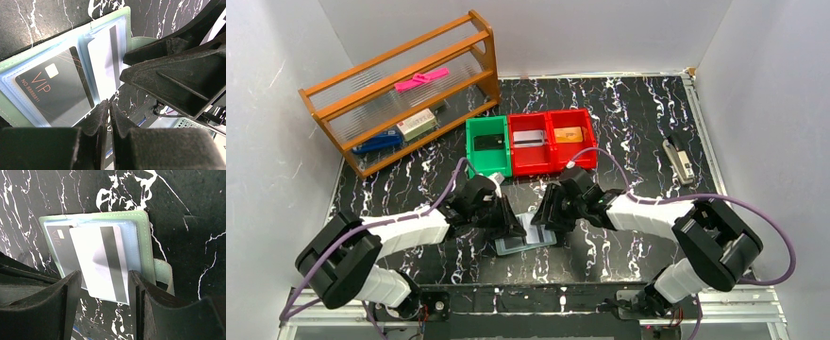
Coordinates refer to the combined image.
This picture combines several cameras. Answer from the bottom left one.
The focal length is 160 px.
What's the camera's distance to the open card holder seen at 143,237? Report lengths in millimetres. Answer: Around 129 mm.
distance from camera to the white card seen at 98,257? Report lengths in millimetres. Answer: Looks like 163 mm.
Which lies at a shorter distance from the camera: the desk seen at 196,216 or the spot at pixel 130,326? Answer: Looks like the desk seen at 196,216.
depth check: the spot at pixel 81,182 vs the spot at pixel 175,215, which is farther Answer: That would be the spot at pixel 81,182.
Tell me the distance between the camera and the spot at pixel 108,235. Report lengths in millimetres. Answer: 144 mm or so.
